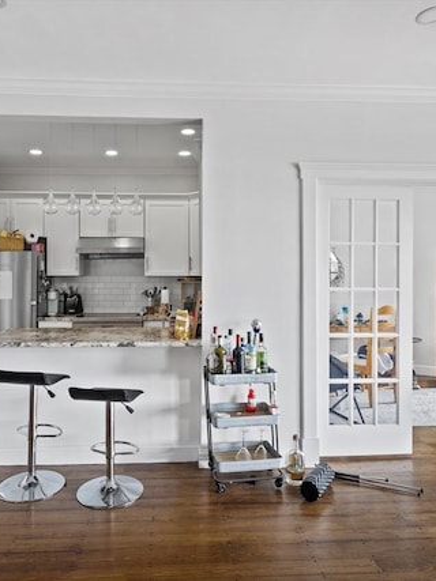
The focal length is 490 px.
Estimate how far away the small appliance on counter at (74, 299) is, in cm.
589.8
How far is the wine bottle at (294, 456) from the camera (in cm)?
317.6
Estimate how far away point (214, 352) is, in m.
3.33
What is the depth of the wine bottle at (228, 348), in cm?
332.8
